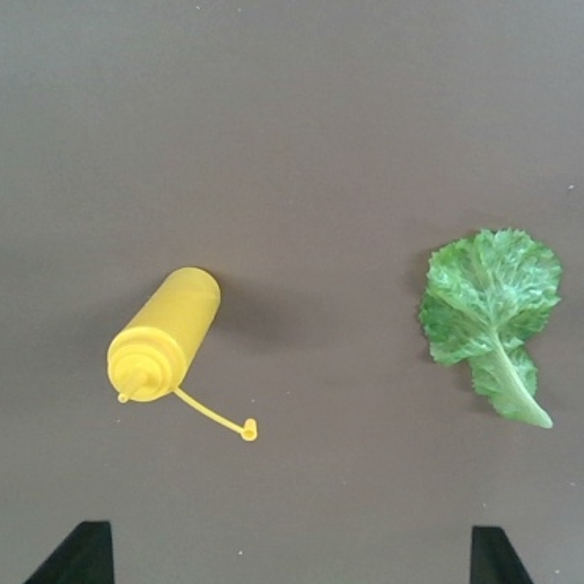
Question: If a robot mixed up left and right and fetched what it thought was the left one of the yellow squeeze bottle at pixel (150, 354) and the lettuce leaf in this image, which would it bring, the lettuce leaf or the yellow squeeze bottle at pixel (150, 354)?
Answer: the lettuce leaf

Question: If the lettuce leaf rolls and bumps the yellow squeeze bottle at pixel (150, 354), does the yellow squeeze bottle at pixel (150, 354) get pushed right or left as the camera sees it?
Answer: left

